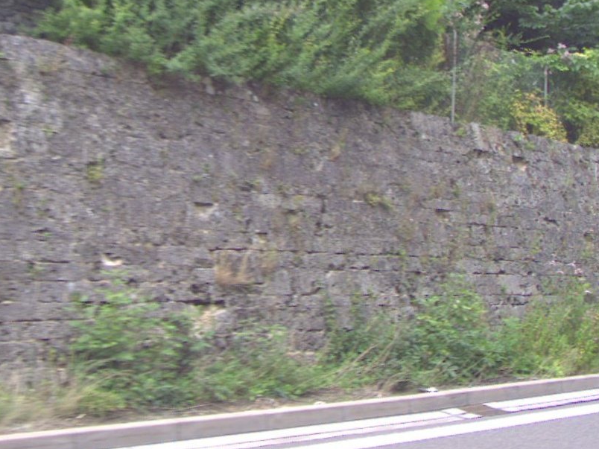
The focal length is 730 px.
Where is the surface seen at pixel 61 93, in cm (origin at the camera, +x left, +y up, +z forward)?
(260, 139, 781)

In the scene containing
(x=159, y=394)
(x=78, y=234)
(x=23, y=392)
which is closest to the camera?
(x=23, y=392)

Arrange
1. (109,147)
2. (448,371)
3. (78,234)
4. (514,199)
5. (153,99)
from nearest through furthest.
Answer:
(78,234)
(109,147)
(153,99)
(448,371)
(514,199)

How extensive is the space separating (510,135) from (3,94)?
8845 millimetres

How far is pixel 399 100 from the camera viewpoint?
11.4m

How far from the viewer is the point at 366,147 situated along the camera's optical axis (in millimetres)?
10748

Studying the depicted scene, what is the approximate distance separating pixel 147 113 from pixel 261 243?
6.60 ft

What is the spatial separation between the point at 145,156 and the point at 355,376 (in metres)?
3.45

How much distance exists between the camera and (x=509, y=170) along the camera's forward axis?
13024 millimetres

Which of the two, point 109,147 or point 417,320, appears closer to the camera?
point 109,147

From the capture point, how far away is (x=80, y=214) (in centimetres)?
749

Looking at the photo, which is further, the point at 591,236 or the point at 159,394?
the point at 591,236

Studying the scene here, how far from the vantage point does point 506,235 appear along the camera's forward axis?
1234 cm

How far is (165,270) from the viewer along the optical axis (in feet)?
26.3

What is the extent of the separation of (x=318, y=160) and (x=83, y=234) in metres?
3.68

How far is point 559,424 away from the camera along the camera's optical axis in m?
7.40

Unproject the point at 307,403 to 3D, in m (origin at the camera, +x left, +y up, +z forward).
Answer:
(-0.06, -1.75, 7.47)

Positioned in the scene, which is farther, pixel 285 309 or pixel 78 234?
pixel 285 309

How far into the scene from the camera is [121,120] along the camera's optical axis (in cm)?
817

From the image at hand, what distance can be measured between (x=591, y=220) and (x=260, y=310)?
26.5 feet

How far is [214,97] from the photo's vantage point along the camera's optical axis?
30.2 ft

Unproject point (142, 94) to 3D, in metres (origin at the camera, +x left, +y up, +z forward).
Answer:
(1.83, 1.46, 8.45)

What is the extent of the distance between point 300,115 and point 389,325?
2.92m
